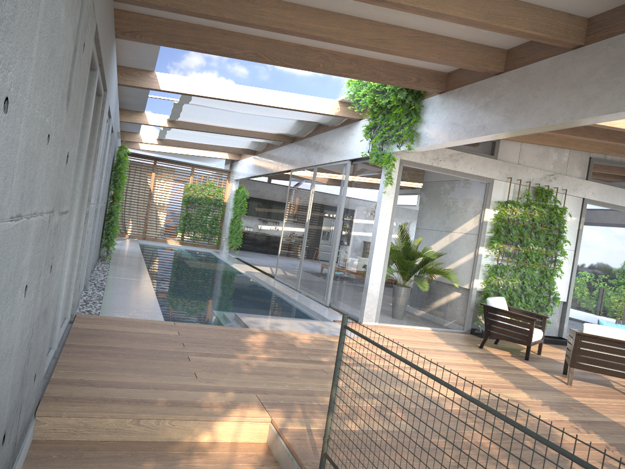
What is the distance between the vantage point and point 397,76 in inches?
274

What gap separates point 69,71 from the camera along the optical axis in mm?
2560

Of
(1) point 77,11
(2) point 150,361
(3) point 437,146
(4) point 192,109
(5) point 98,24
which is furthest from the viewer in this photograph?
(4) point 192,109

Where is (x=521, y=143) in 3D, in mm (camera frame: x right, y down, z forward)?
(3593, -1568, 9302)

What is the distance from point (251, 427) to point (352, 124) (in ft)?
23.7

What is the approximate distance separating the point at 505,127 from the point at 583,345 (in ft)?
8.88

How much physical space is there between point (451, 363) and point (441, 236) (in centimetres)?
284

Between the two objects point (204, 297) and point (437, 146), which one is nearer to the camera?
point (437, 146)

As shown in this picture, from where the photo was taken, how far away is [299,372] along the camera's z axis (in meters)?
5.11

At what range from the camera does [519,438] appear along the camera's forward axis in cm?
419

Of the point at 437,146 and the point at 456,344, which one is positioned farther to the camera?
the point at 456,344

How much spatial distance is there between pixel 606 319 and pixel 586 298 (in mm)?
671

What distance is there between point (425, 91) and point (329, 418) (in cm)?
574

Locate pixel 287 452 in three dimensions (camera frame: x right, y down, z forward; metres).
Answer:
(-0.15, 1.36, 3.37)

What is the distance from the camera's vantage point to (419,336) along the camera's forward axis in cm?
815

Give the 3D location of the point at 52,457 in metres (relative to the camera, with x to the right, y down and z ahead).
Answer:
(-1.51, 1.29, 3.13)

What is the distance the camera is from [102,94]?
5.61 metres

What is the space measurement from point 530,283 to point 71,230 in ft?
24.8

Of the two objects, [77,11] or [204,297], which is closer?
[77,11]

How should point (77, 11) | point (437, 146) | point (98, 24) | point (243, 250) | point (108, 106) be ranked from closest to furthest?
point (77, 11), point (98, 24), point (108, 106), point (437, 146), point (243, 250)

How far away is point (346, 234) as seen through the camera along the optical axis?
980 centimetres

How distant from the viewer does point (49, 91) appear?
2.09 metres

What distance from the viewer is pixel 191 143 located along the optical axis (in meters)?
16.9
